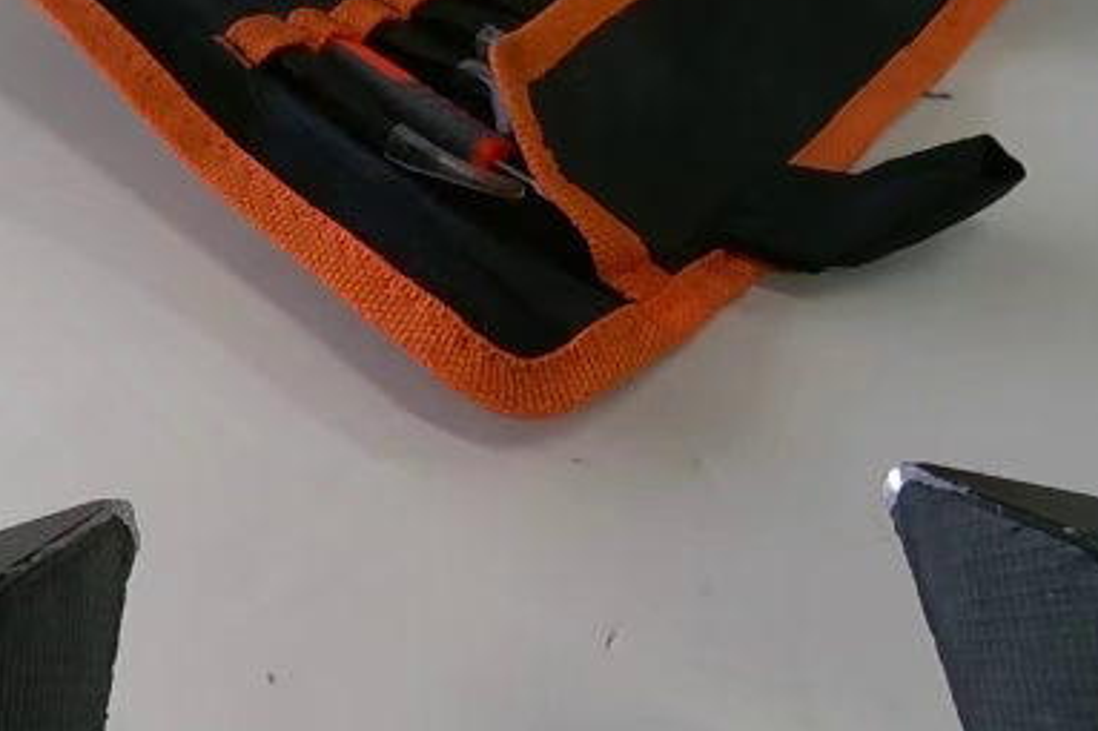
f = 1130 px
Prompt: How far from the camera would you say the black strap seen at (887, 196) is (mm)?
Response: 195 millimetres.

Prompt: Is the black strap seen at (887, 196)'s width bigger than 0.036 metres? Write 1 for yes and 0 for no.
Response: 0

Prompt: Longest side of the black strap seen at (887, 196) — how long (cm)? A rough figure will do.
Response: 5 centimetres.

